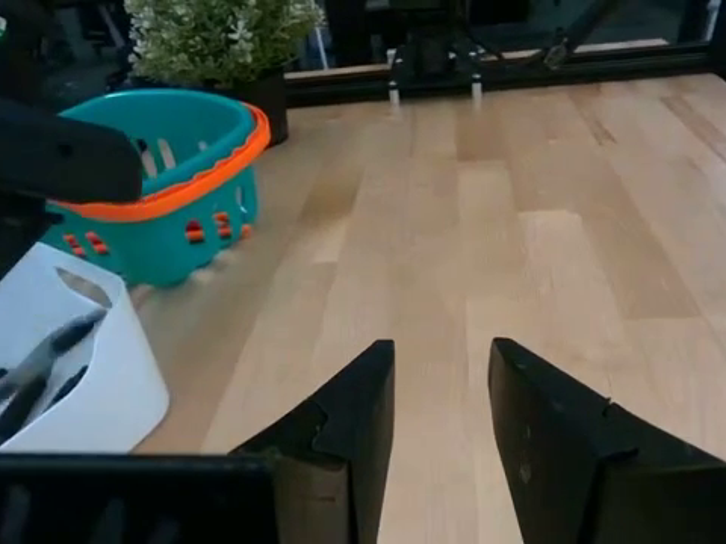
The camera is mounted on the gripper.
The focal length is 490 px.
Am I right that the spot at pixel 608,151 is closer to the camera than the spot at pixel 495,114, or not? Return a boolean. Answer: True
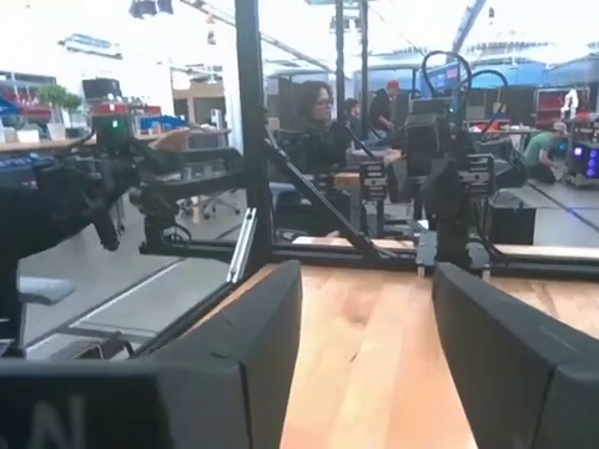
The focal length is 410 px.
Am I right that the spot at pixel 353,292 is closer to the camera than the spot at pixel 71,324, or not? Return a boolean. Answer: True
